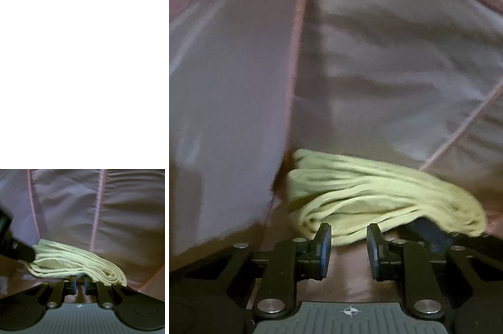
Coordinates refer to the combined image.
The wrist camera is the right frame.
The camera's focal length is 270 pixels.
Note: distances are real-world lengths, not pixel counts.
(1) Tell me the distance between pixel <304, 267> and pixel <465, 125>. Tell me briefly.
Solution: 14.9cm
(2) Is pixel <362, 79> or is pixel <304, 267> the farther one from the camera? Answer in a sentence.
Solution: It's pixel <362, 79>.
(3) What's the range from the camera to pixel <485, 7>? Answer in a sentence.
Solution: That's 10.8cm.
(4) By what amount is pixel <465, 125> deeper than pixel <176, 74>? Tell me briefly.
Solution: by 10.7cm
(5) More than 8cm between the camera and pixel <378, 126>?
Solution: Yes
(6) need distance pixel <485, 7> to pixel <188, 296>
Answer in a sentence.
Solution: I'd say 17.7cm.
